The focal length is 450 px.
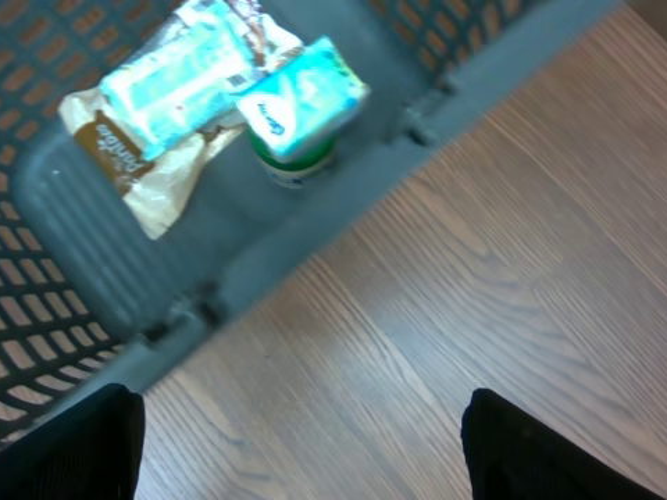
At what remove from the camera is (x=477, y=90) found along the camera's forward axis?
0.485ft

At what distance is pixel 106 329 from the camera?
37.1 cm

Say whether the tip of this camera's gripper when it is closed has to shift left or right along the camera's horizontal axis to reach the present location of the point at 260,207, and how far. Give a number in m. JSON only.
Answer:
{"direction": "left", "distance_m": 0.056}

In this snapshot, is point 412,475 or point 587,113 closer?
point 412,475

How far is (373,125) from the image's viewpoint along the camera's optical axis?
40.4cm

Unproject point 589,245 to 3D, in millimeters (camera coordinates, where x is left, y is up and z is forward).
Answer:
(-232, 4, 427)

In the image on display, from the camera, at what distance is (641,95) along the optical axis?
0.442 meters

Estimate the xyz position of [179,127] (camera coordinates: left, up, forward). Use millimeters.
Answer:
(123, 98, 351)

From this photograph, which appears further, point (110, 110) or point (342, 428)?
point (342, 428)

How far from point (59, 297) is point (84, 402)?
0.323 m

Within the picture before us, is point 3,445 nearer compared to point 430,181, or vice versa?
point 3,445

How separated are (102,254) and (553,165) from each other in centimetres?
42.3

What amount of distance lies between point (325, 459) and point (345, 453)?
18 mm

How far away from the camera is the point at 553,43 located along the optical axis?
0.498ft

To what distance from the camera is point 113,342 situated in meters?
0.362

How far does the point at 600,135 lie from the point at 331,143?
0.279 meters

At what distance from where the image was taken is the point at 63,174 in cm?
39.6

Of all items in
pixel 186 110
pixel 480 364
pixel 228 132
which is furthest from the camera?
pixel 480 364

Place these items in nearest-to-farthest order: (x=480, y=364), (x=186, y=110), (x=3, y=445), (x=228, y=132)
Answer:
(x=3, y=445) < (x=186, y=110) < (x=228, y=132) < (x=480, y=364)

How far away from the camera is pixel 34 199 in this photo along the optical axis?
15.47 inches

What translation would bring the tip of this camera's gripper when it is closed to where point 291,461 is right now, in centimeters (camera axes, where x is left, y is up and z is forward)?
(3.0, -15.8, 31.1)

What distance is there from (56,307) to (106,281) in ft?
0.191

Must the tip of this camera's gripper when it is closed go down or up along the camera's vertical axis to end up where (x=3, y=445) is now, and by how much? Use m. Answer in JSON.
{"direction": "down", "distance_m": 0.061}

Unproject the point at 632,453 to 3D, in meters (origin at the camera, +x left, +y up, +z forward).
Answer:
(-0.259, -0.177, 0.410)

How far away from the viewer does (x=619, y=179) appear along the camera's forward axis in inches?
17.07

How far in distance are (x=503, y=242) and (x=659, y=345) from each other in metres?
0.160

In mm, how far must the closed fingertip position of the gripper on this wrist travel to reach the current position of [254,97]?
241
